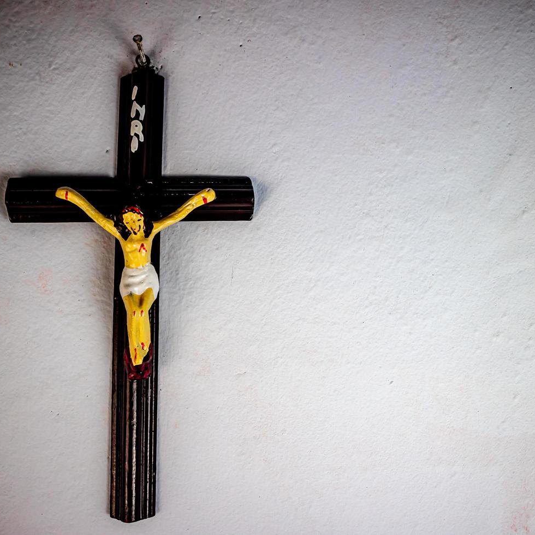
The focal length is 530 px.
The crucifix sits 12.4 inches from the camera.
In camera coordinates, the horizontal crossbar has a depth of 13.3 inches.
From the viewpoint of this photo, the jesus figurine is 12.4 inches away.
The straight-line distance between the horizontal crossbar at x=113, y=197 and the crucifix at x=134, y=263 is 2.1 inches.
